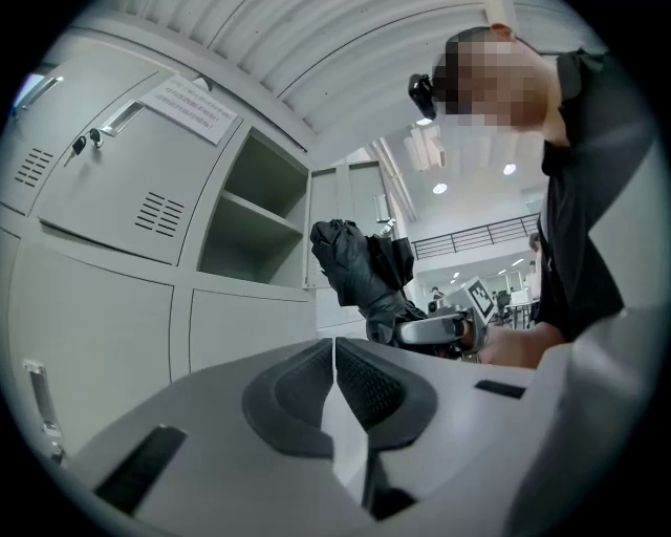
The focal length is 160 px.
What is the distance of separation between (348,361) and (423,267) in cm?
746.2

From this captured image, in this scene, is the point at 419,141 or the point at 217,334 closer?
the point at 217,334

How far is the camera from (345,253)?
21.8 centimetres

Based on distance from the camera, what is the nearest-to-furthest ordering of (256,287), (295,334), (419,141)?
(256,287), (295,334), (419,141)

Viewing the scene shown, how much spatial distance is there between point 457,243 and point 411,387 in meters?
7.86

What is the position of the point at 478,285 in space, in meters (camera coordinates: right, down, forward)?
(0.223, 0.032, 0.196)

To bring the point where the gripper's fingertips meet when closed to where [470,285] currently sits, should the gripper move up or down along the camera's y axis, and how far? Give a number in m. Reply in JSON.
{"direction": "up", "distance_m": 0.023}

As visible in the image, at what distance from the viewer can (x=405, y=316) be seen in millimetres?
196

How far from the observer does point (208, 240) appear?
0.49 m

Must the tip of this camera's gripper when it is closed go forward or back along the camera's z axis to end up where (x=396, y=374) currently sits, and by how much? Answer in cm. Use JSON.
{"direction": "back", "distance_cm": 4.9}

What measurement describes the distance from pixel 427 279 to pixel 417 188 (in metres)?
3.99

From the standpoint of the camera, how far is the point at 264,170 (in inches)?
19.38

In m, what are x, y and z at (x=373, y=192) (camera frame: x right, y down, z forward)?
(0.117, -0.223, 0.452)

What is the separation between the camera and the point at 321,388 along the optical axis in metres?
0.09

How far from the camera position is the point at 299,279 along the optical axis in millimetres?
506

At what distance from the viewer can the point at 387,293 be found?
0.670ft

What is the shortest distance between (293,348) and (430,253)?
298.04 inches

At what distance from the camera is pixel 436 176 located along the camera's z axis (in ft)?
15.01

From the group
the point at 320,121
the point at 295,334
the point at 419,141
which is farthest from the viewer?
the point at 419,141

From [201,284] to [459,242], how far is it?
795.0 centimetres

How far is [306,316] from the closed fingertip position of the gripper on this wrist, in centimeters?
30.3

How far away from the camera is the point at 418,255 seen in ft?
21.60

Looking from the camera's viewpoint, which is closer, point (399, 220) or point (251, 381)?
point (251, 381)

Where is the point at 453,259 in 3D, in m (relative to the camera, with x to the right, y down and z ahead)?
(5.064, -0.237, 5.870)

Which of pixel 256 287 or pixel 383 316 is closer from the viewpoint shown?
pixel 383 316

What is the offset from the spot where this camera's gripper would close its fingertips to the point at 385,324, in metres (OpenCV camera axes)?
(0.057, 0.025, 0.085)

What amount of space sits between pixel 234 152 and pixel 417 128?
5.13 m
